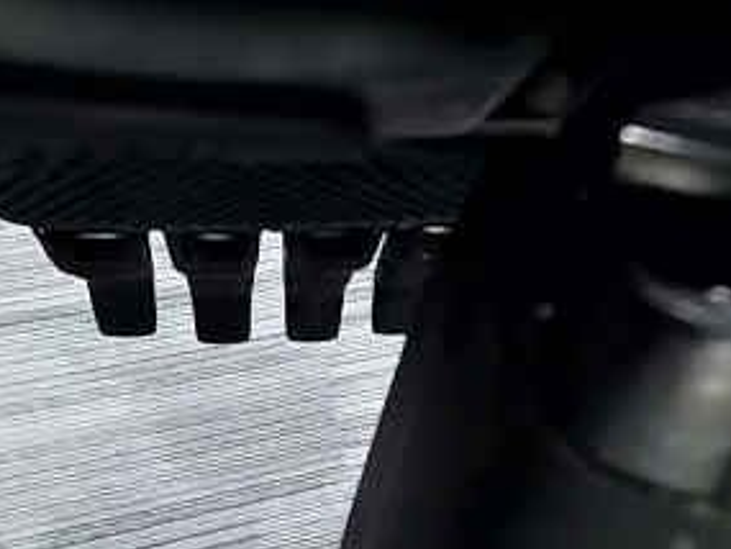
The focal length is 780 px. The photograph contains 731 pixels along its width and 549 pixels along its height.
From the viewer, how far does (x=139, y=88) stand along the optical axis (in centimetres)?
5.6

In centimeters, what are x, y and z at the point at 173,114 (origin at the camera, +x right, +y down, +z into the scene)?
(-1.4, -1.1, 5.9)

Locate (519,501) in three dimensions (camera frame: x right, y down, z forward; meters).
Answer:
(0.010, 0.014, 0.048)

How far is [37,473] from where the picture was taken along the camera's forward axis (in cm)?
54.0

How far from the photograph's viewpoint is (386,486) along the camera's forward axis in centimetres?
5.9

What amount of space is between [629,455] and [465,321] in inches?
0.56

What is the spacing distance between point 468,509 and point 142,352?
57.8 cm

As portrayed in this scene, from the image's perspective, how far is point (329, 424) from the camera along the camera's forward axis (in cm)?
61.9

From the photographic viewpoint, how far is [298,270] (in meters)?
0.13

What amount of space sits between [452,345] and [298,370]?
58.1cm

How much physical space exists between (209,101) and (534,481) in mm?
34

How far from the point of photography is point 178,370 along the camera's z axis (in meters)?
0.60

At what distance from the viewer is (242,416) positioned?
600 millimetres

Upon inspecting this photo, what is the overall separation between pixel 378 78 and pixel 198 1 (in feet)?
0.04

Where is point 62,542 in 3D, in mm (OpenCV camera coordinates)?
(-221, 195, 527)

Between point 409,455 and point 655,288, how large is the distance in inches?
0.79

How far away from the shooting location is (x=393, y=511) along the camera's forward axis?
0.184 feet

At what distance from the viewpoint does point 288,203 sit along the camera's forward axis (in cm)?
8.5
